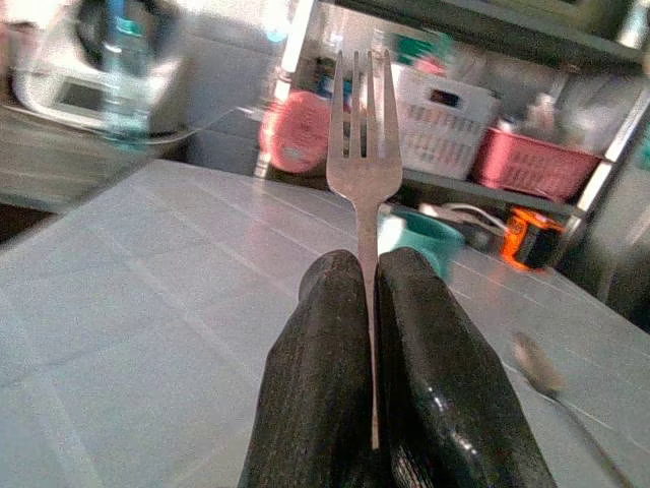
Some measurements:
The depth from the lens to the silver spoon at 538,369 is 367 mm.
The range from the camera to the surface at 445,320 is 67 mm.
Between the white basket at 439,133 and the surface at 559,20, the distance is 393 mm.
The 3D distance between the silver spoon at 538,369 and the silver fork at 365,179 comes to 330 mm.
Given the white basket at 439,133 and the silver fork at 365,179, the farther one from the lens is the white basket.
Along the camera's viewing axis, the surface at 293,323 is 72 mm out.
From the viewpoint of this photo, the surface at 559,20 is 909 mm away.
